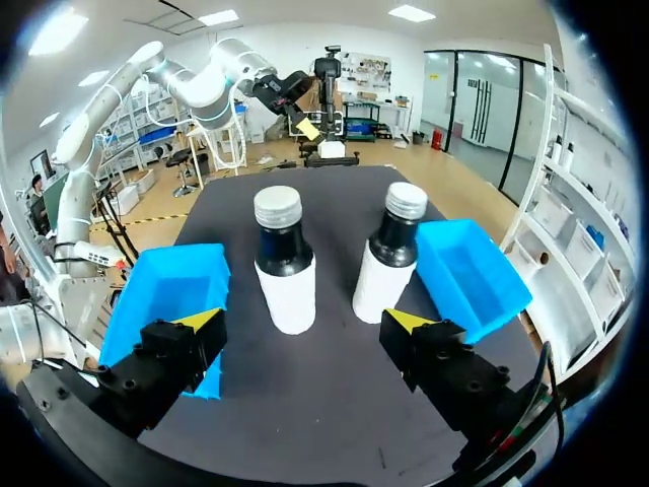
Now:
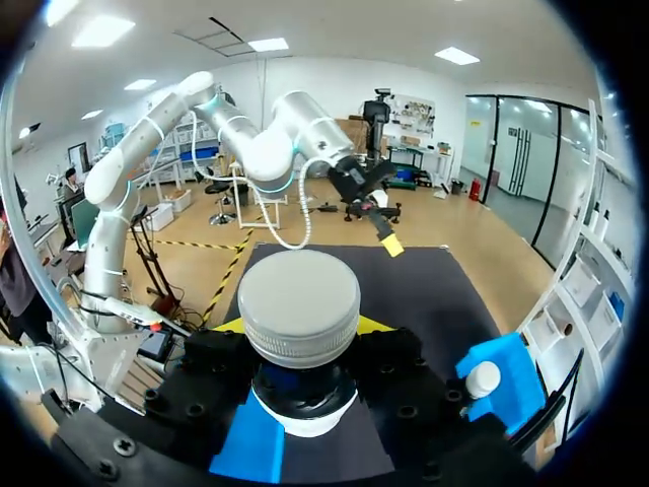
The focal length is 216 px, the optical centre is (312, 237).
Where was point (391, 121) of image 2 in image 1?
[346, 78]
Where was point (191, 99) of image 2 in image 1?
[143, 65]
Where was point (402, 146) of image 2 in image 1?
[358, 101]
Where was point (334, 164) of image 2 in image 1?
[257, 81]
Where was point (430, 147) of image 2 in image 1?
[388, 101]
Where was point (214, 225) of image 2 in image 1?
[178, 197]
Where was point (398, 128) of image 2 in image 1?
[353, 85]
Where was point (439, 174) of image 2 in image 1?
[399, 126]
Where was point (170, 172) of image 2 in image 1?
[131, 158]
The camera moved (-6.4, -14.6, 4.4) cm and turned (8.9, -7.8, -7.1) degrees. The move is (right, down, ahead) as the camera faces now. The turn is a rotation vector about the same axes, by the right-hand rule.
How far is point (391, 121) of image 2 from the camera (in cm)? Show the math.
Same point in image 1: (346, 78)
Lens distortion: too large to triangulate
Depth by eye: about 354.9 cm
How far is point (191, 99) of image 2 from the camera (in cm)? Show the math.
Same point in image 1: (143, 65)
Lens distortion: too large to triangulate
Depth by eye: about 42.7 cm
